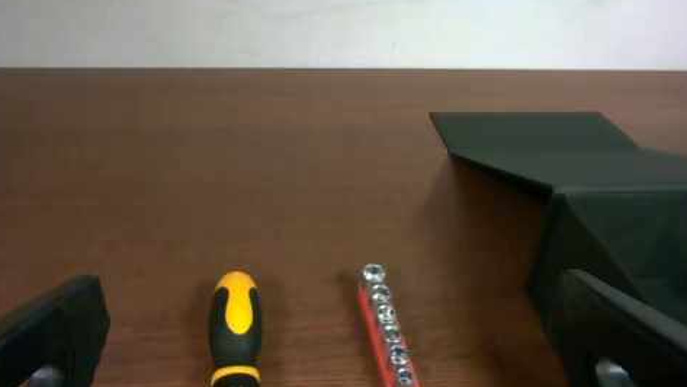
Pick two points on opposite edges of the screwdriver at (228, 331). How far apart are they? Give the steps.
Actual size ≈ 2.8 cm
Opposite edges: (208, 331), (262, 331)
Apparent size = 262 − 208 = 54 px
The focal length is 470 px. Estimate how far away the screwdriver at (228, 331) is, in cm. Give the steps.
Distance from the camera = focal length × actual size ÷ apparent size = 470 × 2.8 ÷ 54 = 24.4 cm
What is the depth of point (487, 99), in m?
0.567
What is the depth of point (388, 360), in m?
0.249
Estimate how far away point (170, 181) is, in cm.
40.3
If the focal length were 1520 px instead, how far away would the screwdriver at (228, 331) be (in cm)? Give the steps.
Distance from the camera = focal length × actual size ÷ apparent size = 1520 × 2.8 ÷ 54 = 78.8 cm
